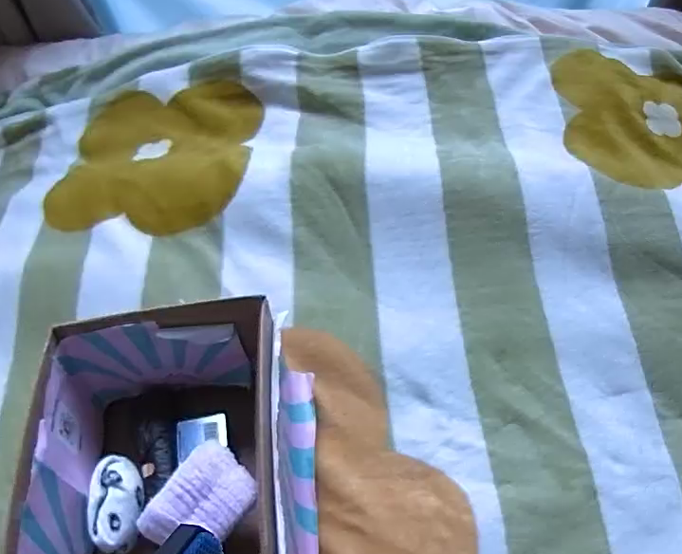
Is the lilac knitted roll at [200, 493] more in the foreground than the green-and-white striped blanket at [566, 376]? Yes or no? Answer: yes
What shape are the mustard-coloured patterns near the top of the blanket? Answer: They are shaped like simple flowers with rounded petals.
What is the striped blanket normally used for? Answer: Keeping warm in bed
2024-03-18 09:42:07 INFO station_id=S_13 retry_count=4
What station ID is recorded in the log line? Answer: The station ID recorded in the log line is S_13.
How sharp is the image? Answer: Slightly soft and blurry
